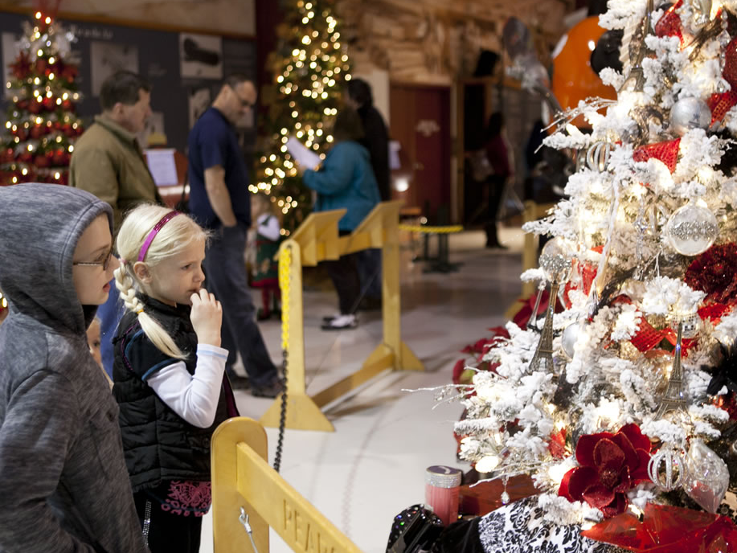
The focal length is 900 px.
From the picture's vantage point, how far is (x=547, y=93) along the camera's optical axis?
446 cm

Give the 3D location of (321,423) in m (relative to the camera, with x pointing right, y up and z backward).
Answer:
(-0.25, -0.77, -4.73)

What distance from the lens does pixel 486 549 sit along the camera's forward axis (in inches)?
94.5

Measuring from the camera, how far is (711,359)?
93.5 inches

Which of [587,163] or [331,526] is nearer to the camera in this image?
[331,526]

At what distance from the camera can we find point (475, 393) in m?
2.94

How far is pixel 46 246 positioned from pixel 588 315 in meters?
1.47

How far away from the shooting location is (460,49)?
49.9ft

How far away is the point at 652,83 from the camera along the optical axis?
249 centimetres

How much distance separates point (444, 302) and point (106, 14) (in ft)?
14.7

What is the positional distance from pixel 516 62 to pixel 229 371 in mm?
2358

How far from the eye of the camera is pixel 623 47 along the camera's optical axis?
267cm

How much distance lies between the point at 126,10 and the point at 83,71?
3.01ft

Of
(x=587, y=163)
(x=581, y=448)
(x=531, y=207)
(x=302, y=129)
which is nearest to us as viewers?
(x=581, y=448)

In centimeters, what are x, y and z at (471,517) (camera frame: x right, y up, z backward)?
(31, -72, -265)

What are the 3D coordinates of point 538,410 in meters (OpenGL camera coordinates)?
(0.47, -0.37, -2.46)

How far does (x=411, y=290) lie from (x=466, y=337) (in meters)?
2.51

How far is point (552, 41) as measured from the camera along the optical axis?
17.4 meters

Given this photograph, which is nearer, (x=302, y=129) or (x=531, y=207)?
(x=531, y=207)

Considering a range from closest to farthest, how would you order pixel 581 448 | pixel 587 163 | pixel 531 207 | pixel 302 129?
1. pixel 581 448
2. pixel 587 163
3. pixel 531 207
4. pixel 302 129

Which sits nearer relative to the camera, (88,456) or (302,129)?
(88,456)

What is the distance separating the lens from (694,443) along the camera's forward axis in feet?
7.07

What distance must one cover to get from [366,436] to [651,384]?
2.46 m
